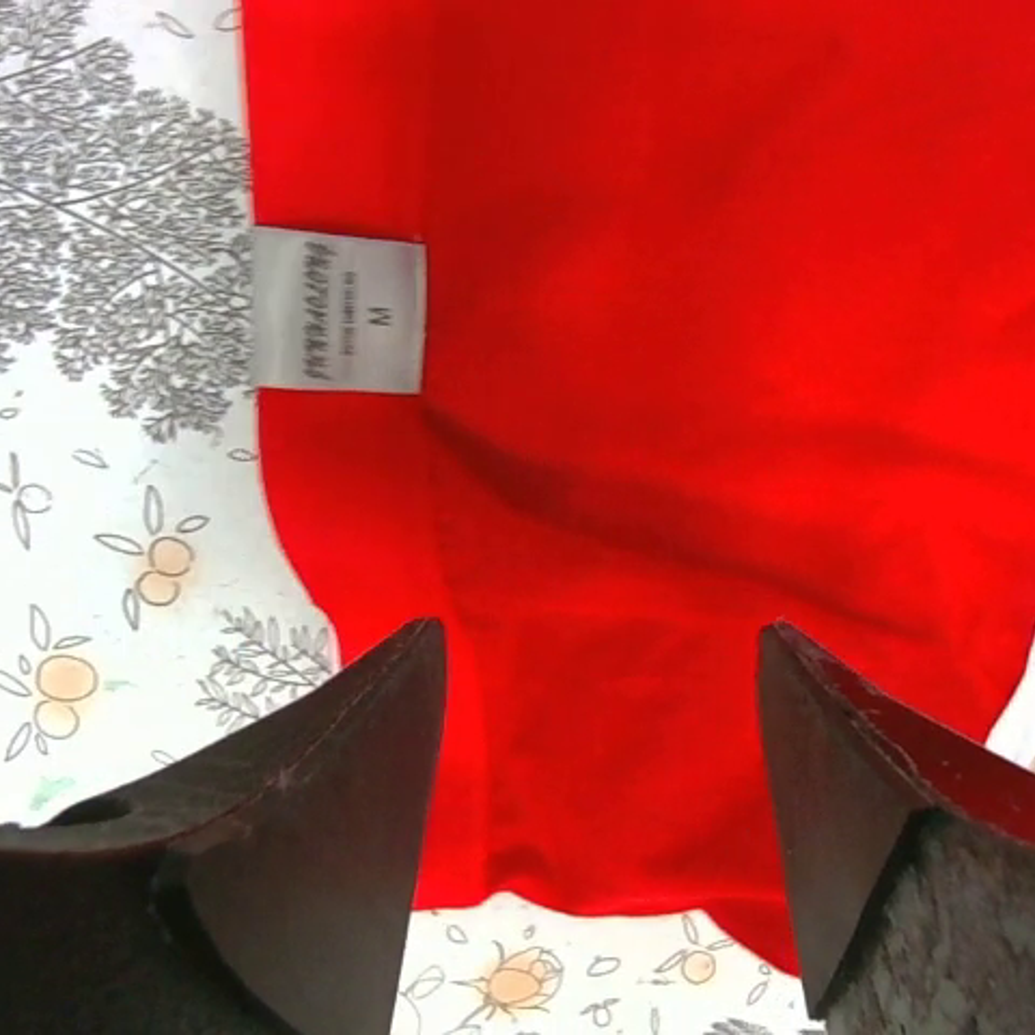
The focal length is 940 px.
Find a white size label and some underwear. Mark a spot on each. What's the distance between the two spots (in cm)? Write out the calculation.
White size label: at (337, 285), depth ≈ 19.2 cm
Underwear: at (794, 221), depth ≈ 20.5 cm
Difference across the image ≈ 9.8 cm
Depth difference = 20.5 − 19.2 = 1.3 cm
Straight-line distance = √(difference across the image² + depth difference²) = √(9.8² + 1.3²) = 9.9 cm
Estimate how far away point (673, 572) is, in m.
0.223
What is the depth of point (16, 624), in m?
0.210
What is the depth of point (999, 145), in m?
0.202
